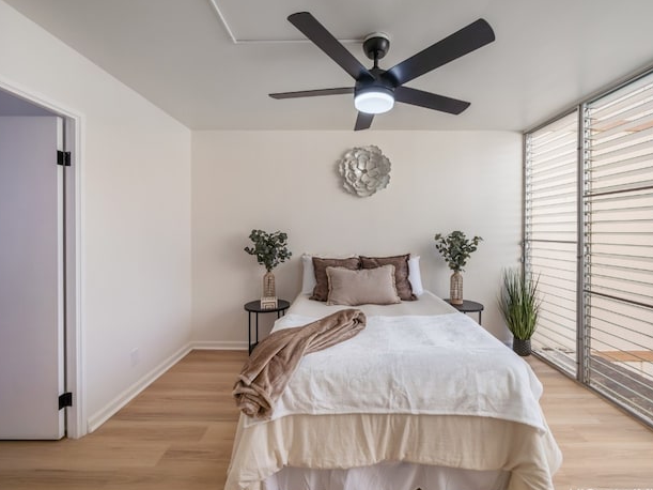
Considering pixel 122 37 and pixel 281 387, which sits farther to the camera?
pixel 122 37

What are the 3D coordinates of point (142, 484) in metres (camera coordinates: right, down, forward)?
(-1.00, 1.30, 1.77)

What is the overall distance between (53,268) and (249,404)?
1617 mm

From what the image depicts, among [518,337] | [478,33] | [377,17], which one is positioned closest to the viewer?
[478,33]

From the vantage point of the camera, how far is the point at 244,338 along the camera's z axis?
3.76 meters

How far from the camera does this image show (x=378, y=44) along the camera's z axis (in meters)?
1.88

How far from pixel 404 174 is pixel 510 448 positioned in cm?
280

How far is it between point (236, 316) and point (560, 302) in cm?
347

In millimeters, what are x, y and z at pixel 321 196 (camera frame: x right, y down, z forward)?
(-61, -555, 3725)

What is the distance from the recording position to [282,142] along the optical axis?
3.71 m

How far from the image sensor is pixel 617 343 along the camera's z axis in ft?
11.4

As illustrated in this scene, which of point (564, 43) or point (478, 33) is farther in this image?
point (564, 43)

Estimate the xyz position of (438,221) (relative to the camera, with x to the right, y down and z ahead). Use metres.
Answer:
(1.28, -0.26, 3.73)

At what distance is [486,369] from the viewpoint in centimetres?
160

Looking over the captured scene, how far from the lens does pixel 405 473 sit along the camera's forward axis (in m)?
1.63

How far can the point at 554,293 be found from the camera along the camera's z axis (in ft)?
11.2

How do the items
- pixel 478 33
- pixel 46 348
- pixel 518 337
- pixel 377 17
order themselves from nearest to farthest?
pixel 478 33, pixel 377 17, pixel 46 348, pixel 518 337

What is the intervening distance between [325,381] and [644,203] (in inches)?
156

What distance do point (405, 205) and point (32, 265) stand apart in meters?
3.28

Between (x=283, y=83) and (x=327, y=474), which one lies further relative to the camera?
(x=283, y=83)

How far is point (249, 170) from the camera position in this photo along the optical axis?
3729 mm

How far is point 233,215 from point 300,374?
2544 millimetres

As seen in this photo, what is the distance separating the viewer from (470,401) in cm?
155
